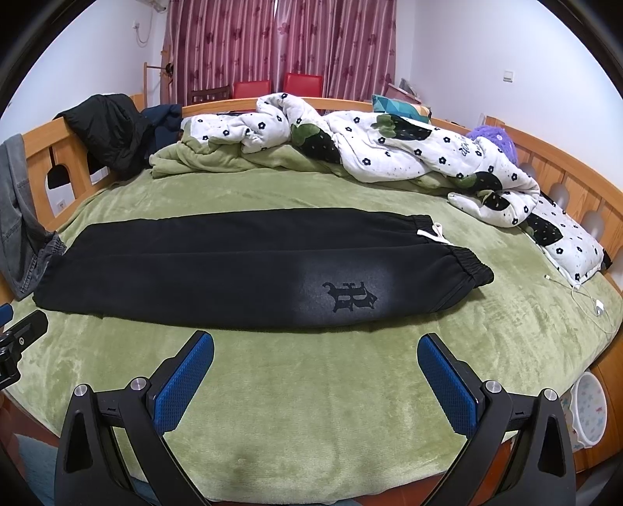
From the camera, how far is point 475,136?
3.215 ft

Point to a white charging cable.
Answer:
(583, 300)

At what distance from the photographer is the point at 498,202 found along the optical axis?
0.586 m

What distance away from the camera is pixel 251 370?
25.8cm

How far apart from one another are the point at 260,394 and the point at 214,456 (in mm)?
92

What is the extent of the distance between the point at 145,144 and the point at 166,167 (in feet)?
0.825

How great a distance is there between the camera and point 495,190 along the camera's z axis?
23.84 inches

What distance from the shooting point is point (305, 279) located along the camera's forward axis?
1.134 feet

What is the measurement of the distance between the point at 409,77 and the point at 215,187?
2538mm

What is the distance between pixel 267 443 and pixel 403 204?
65.2cm

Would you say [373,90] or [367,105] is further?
[373,90]

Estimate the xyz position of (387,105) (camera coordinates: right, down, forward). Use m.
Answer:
(0.319, -0.713, 0.867)

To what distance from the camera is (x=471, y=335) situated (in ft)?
0.993

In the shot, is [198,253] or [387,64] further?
[387,64]

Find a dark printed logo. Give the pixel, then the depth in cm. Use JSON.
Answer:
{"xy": [350, 296], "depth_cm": 32.8}

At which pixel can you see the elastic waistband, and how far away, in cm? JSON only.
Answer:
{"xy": [476, 266], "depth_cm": 35.6}

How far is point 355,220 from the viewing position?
517 millimetres

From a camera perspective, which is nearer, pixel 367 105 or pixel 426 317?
pixel 426 317

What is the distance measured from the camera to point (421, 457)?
0.182 metres

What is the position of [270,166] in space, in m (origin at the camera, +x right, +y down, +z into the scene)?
(-0.159, -0.346, 0.784)
